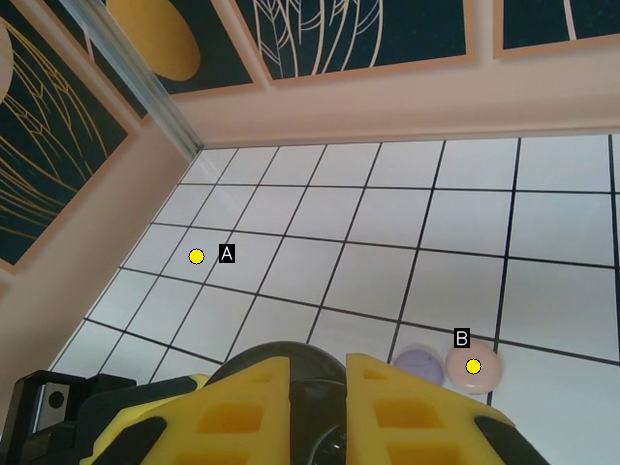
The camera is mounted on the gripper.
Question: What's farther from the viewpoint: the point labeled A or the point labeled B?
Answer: the point labeled A

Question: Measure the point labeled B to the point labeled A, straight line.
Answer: 0.438 metres

